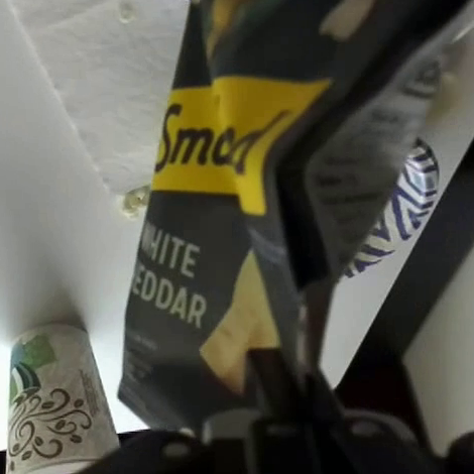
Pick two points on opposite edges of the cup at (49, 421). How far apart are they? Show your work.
True span ≈ 7.3 cm
Edges: (8, 418), (114, 428)
Apparent span = sqrt((114 - 8)^2 + (428 - 418)^2) = 106 px
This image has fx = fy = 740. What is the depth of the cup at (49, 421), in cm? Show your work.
Distance = focal length * true span / apparent span = 740 * 7.3 / 106 = 51.0 cm
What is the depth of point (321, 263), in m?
0.141
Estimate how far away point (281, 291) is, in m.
0.145
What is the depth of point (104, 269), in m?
0.493
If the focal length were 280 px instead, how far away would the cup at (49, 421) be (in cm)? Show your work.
Distance = focal length * true span / apparent span = 280 * 7.3 / 106 = 19.3 cm
